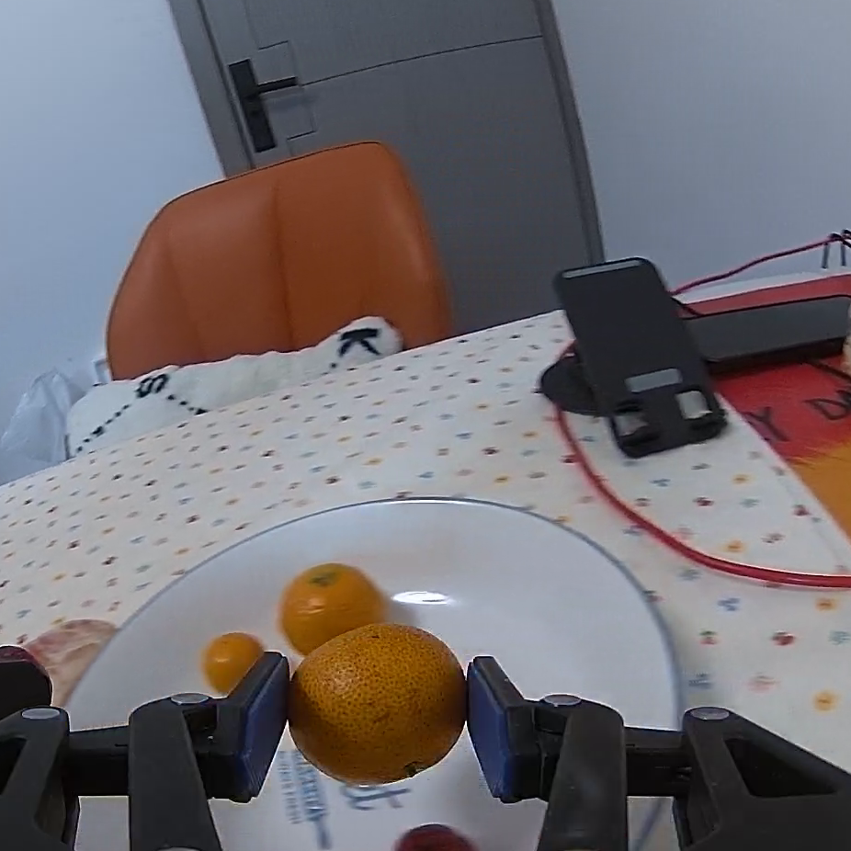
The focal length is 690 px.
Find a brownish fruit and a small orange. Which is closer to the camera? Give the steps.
Brownish fruit: pixel (379, 696), depth ≈ 12.7 cm
Small orange: pixel (327, 601), depth ≈ 24.4 cm
Comparison: 12.7 < 24.4
Answer: brownish fruit
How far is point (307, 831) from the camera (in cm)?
20.1
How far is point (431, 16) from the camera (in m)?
1.337
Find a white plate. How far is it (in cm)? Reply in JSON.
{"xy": [496, 580], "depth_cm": 25.0}
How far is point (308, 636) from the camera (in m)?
0.246
